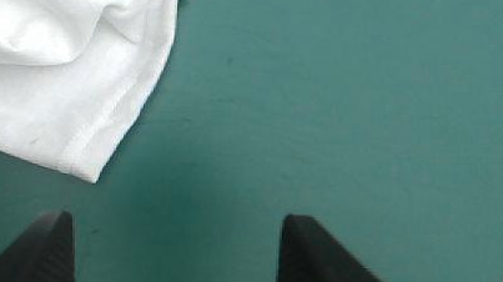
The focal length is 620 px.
So is the cloth @ x=16, y=18 left of the fingers, or right of them?
Left!
I need the approach-axis distance from the fingertips to the cloth @ x=16, y=18.
188 millimeters forward.
